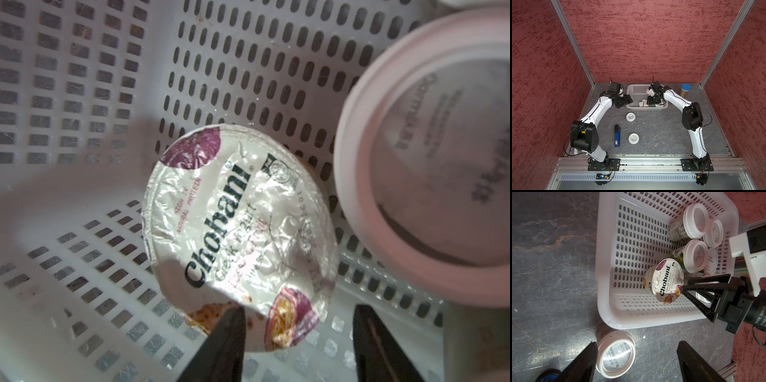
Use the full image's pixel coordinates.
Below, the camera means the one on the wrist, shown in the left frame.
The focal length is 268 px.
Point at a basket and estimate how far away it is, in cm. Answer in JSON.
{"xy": [43, 226], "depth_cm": 15.5}
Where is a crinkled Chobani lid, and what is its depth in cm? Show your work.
Position in the image: (240, 222)
Edges: (204, 126), (274, 349)
Apparent size = √((274 - 204)² + (349 - 126)²) = 234 px
Physical size ≈ 9.4 cm
Distance from the camera = focal length · physical size / apparent size = 268 · 9.4 / 234 = 10.8 cm
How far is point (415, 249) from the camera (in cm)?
7.5
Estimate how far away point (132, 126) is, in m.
0.193
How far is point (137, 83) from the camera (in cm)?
18.6
